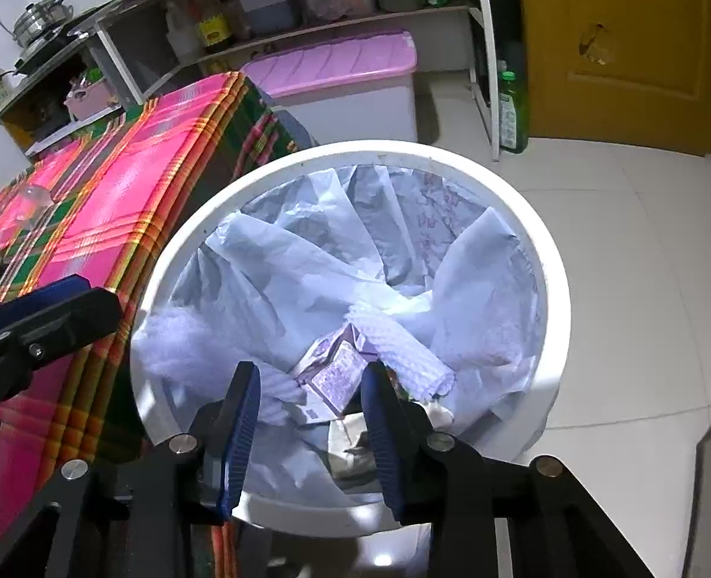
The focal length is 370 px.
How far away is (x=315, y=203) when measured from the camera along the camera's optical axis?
0.275 metres

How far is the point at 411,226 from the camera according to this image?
0.934ft

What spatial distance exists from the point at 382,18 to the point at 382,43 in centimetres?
21.5

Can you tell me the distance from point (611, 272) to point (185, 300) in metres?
0.822

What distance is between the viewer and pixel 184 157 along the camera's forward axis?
0.870ft

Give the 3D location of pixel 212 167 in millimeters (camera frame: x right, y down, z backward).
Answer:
(-124, -108, -297)

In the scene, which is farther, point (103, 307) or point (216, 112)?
point (216, 112)

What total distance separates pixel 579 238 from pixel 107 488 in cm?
91.4

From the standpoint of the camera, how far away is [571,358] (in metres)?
0.599

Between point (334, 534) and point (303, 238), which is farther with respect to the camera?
point (303, 238)

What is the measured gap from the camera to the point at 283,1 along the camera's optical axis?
86.3 cm

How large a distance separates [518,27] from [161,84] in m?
1.122

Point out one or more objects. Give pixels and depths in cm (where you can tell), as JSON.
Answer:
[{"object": "green bottle", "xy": [512, 113], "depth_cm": 84.9}, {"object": "pink plaid cloth", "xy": [113, 203], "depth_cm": 24.4}, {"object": "white round trash bin", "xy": [556, 293], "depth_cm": 16.0}, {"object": "crumpled clear bottle", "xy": [32, 200]}, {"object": "purple carton", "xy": [337, 371], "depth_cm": 25.7}]

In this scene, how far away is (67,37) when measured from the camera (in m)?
0.680

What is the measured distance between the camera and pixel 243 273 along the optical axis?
27.1 cm

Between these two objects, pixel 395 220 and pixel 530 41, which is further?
pixel 530 41

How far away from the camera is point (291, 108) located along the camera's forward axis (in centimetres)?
81.7

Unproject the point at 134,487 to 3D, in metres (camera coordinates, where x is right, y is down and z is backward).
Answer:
(-0.046, 0.044, -0.061)
